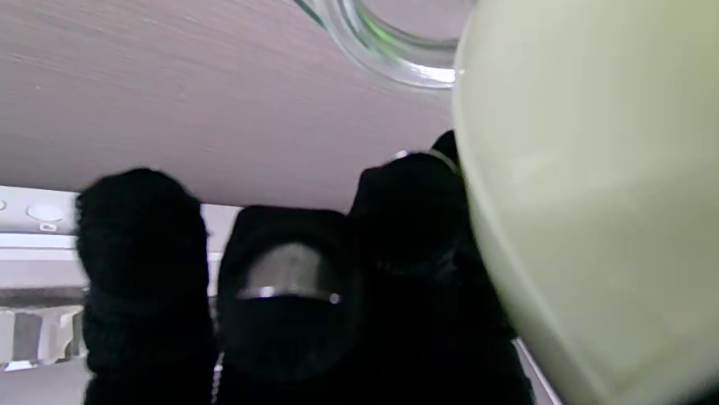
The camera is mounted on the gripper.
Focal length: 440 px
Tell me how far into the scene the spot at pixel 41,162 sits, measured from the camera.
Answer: 320mm
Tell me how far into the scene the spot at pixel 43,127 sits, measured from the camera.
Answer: 288mm
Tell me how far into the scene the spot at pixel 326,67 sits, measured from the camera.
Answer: 310mm
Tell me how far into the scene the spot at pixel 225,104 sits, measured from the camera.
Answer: 317mm
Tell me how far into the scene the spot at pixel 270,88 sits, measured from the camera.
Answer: 316mm
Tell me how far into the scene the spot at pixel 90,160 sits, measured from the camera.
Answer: 334mm
